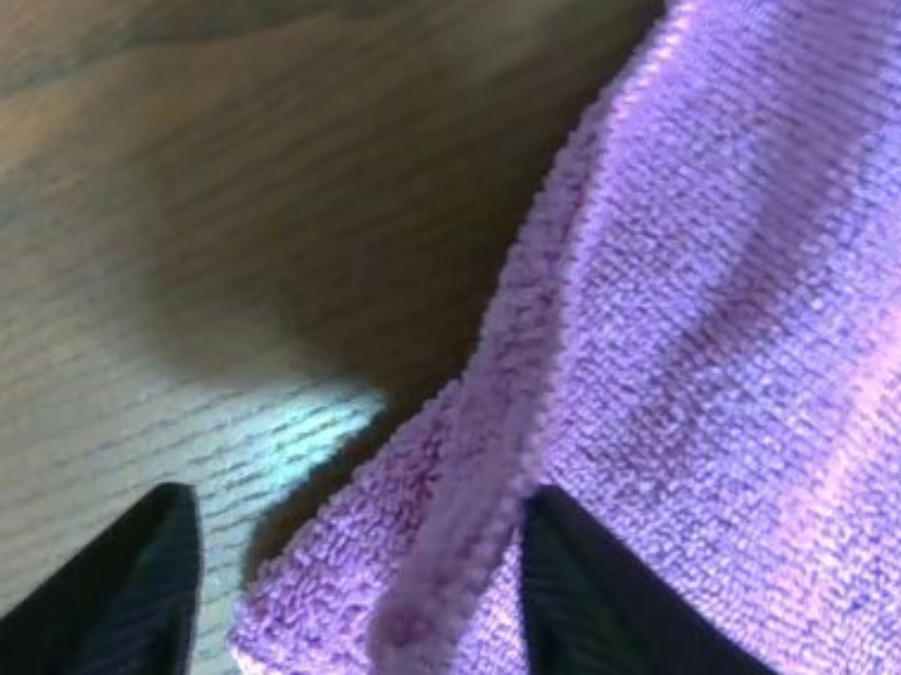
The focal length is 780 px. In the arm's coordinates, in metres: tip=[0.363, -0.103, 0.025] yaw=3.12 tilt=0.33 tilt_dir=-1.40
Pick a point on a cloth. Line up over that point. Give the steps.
Cloth: pixel (788, 364)
Spot straight below the gripper: (362, 421)
Offset right in the image ≈ 0.063 m
Offset up in the image ≈ 0.014 m
Image right, in the arm's axes = (cos(yaw), sin(yaw)) = (cos(3.12), sin(3.12)) = (-1.000, 0.022)
Image up, in the arm's axes = (-sin(yaw), cos(yaw)) = (-0.022, -1.000)
Move = offset right × image right + offset up × image up = 0.063 × (-1.000, 0.022) + 0.014 × (-0.022, -1.000) = (-0.063, -0.013) m
New position = tip + move = (0.363, -0.103) + (-0.063, -0.013) = (0.300, -0.116) m
Distance to move = √((-0.063)² + (-0.013)²) = 0.064 m
Lined up already (within 0.02 m)? 0.064 ≥ 0.02, so no
